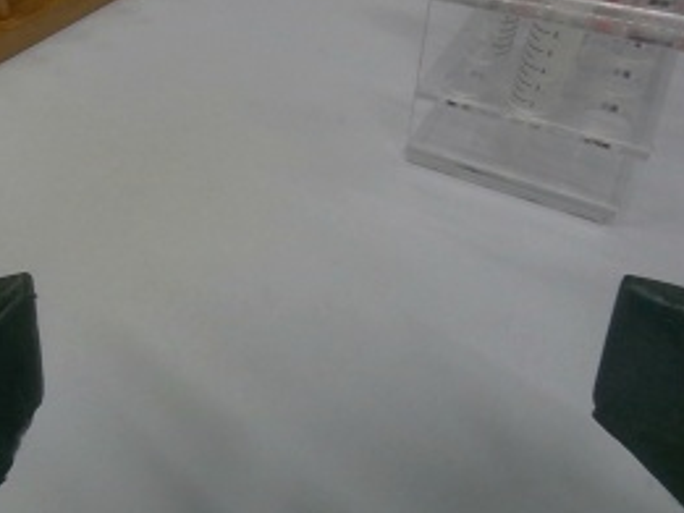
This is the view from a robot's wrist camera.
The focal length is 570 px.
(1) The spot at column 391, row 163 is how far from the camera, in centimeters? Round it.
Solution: Approx. 24 cm
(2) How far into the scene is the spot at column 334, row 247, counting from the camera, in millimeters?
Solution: Approx. 209 mm
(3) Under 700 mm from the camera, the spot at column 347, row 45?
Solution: Yes
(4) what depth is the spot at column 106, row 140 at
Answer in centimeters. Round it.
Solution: Approx. 25 cm
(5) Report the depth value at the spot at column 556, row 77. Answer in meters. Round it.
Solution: Approx. 0.19 m
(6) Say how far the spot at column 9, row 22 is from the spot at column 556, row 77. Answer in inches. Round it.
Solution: Approx. 11 in
